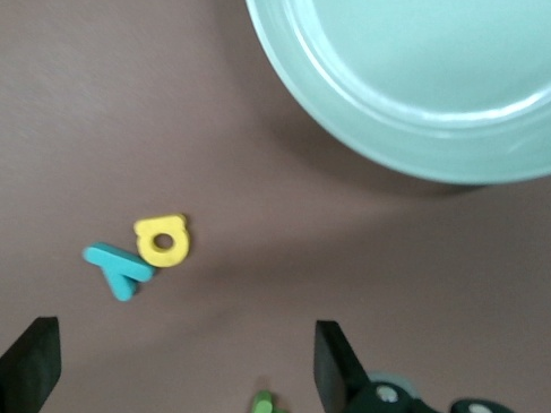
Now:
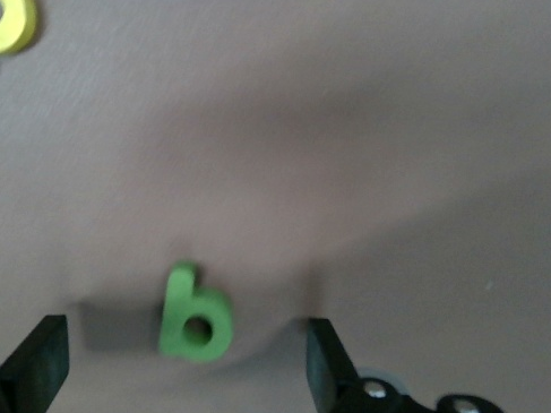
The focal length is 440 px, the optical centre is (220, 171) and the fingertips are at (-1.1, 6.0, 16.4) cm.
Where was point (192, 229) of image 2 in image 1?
[272, 373]
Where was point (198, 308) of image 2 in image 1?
out of view
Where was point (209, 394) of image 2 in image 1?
out of view
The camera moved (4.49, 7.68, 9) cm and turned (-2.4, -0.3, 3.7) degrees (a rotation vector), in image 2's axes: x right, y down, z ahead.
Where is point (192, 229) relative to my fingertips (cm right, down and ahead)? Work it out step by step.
Same point in image 1: (272, 373)
Lens distortion: small
Corrected for the turn = (272, 373) rotated by (2.4, 0.3, -3.7) degrees = (286, 347)
Parallax in y = 347 - 229 = 118 px
Pixels from centre = 347 - 171 = 176 px
Depth = (focal length * move down - pixels from centre * move ahead) / parallax = (440 * 7.68 - 176 * 9) / 118 = (3379.2 - 1584) / 118 = 1795.2 / 118 = 15.2 cm
Right of the camera = (x - centre x) * depth / focal length = (192 - 220) * 15.2 / 440 = -1.0 cm
Down from the camera = (y - centre y) * depth / focal length = (229 - 171) * 15.2 / 440 = 2.0 cm
Offset = (right, down, depth) - fingertips = (-1.0, 2.0, 15.2) - (-1.1, 6.0, 16.4) = (0.1, -4.0, -1.2) cm
Is that point where the fingertips would close? no
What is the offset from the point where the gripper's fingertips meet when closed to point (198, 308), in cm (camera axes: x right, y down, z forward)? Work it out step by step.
Same point in image 1: out of view, so can't triangulate
Depth by eye ~ 14.5 cm
Right of the camera = (x - centre x) * depth / focal length = (198 - 220) * 14.5 / 440 = -0.7 cm
Down from the camera = (y - centre y) * depth / focal length = (308 - 171) * 14.5 / 440 = 4.5 cm
Offset = (right, down, depth) - fingertips = (-0.7, 4.5, 14.5) - (-1.1, 6.0, 16.4) = (0.4, -1.5, -1.9) cm
Is that point where the fingertips would close? maybe
